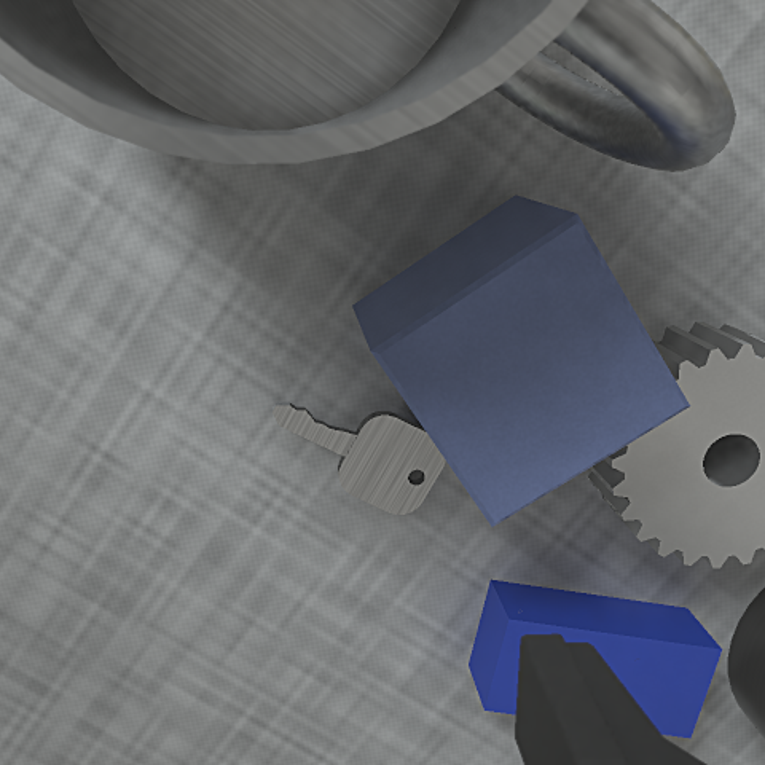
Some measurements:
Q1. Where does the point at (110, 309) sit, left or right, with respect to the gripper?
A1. left

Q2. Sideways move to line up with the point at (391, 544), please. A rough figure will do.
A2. right: 33 millimeters

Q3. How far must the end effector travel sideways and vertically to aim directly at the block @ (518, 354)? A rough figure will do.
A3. right: 49 millimeters and up: 27 millimeters

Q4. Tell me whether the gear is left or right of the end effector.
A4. right

